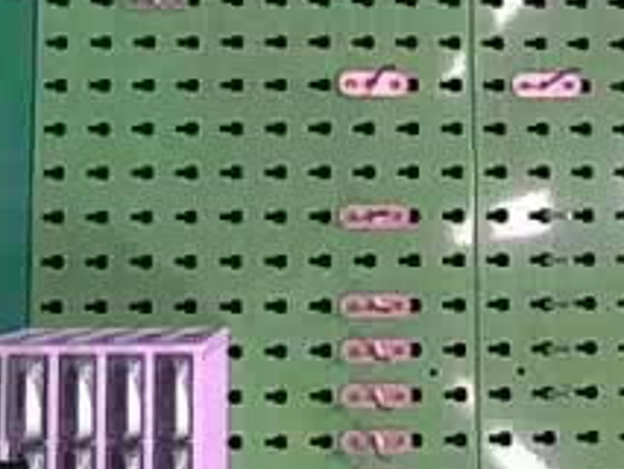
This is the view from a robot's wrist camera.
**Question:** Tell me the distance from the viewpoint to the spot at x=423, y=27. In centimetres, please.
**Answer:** ~71.2 cm.

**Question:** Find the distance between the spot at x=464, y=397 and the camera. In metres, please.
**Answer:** ~0.725 m.

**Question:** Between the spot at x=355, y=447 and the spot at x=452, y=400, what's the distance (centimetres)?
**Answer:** ~12.5 cm.

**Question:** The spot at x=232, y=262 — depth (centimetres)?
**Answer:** ~72.0 cm.

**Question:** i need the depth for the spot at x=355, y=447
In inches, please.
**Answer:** ~27.5 in.

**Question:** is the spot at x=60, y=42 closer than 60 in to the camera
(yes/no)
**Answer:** Yes.

